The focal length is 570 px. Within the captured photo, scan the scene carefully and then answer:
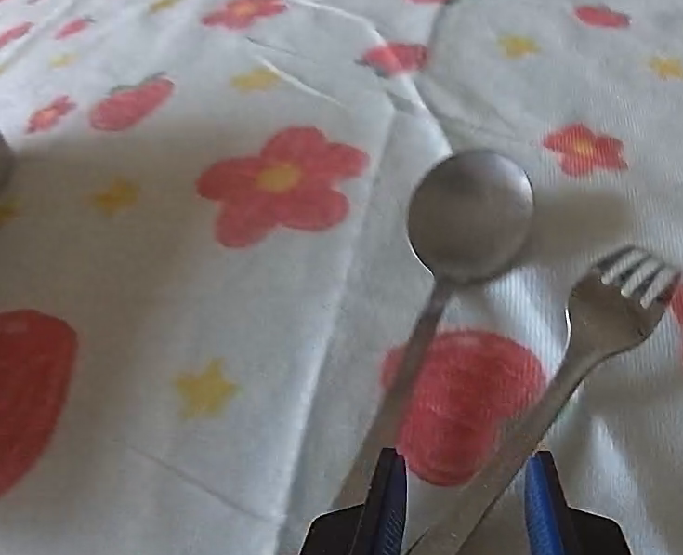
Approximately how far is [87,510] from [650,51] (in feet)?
1.08

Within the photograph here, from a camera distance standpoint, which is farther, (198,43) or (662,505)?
(198,43)

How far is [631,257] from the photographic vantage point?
0.18 meters

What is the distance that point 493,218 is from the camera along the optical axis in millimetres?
182

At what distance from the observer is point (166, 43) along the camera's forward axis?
1.081 ft

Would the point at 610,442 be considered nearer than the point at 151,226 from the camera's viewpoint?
Yes

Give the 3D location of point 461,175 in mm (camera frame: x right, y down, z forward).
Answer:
(40, -35, 192)

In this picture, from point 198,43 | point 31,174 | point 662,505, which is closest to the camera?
point 662,505

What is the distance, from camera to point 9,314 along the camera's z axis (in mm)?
205

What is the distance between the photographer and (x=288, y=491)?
146mm

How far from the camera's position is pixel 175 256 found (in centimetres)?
20.7

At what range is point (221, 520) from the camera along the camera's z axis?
143 mm

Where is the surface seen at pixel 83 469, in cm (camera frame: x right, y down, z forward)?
(-8.3, 5.6, 15.9)

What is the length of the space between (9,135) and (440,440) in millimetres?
306

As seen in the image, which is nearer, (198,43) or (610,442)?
(610,442)

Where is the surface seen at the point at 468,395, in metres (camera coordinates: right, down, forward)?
(0.035, 0.033, 0.155)

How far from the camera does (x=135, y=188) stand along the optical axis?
0.24 m

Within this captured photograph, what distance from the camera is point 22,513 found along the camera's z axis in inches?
5.97

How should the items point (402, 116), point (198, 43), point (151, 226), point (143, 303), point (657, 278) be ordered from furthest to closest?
point (198, 43) → point (402, 116) → point (151, 226) → point (143, 303) → point (657, 278)

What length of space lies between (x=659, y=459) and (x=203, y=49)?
308 mm

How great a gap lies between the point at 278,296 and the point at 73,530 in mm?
100

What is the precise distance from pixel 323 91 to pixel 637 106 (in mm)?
147

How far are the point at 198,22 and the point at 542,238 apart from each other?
273mm
